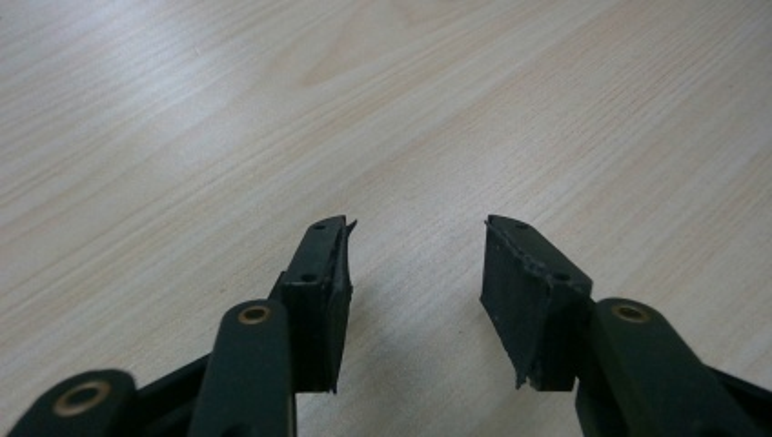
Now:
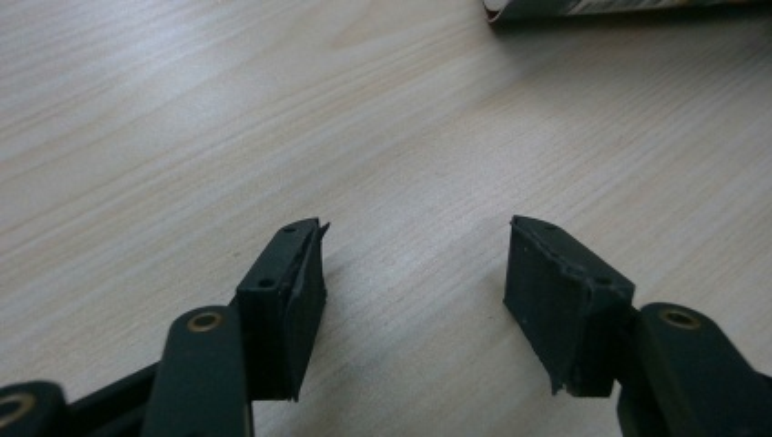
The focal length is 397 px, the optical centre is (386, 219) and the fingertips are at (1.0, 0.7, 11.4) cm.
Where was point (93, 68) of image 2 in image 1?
[88, 127]
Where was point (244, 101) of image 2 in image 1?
[225, 144]
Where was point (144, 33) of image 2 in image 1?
[132, 89]
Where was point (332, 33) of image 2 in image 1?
[303, 72]
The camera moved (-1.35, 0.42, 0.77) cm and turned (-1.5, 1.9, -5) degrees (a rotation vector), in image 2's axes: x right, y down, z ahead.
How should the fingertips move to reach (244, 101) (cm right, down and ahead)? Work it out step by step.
In image 1: (225, 144)
Lens distortion: small
With the camera's turn undone = (225, 144) rotated by (1.5, -1.9, 5) degrees = (216, 117)
Shift in x = 216 - 244 = -28 px
Pixels from centre = 216 - 386 = -170 px
Depth = (focal length * move right - pixels from centre * move ahead) / shift = (397 * (-1.35) - (-170) * 0.77) / (-28) = (-535.95 - (-130.9)) / (-28) = -405.05 / (-28) = 14.5 cm
Right of the camera = (x - centre x) * depth / focal length = (244 - 386) * 14.5 / 397 = -5.2 cm
Down from the camera = (y - centre y) * depth / focal length = (101 - 219) * 14.5 / 397 = -4.3 cm
Offset = (right, down, depth) - fingertips = (-5.2, -4.3, 14.5) - (1.0, 0.7, 11.4) = (-6.2, -5.0, 3.1) cm
Between the fingers? no
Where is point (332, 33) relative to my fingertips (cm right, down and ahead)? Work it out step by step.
In image 1: (303, 72)
Lens distortion: small
With the camera's turn undone = (303, 72) rotated by (1.5, -1.9, 5) degrees = (302, 52)
Shift in x = 302 - 332 = -30 px
Pixels from centre = 302 - 386 = -84 px
Depth = (focal length * move right - pixels from centre * move ahead) / shift = (397 * (-1.35) - (-84) * 0.77) / (-30) = (-535.95 - (-64.68)) / (-30) = -471.27 / (-30) = 15.7 cm
Right of the camera = (x - centre x) * depth / focal length = (332 - 386) * 15.7 / 397 = -2.1 cm
Down from the camera = (y - centre y) * depth / focal length = (33 - 219) * 15.7 / 397 = -7.4 cm
Offset = (right, down, depth) - fingertips = (-2.1, -7.4, 15.7) - (1.0, 0.7, 11.4) = (-3.1, -8.1, 4.3) cm
Between the fingers? no
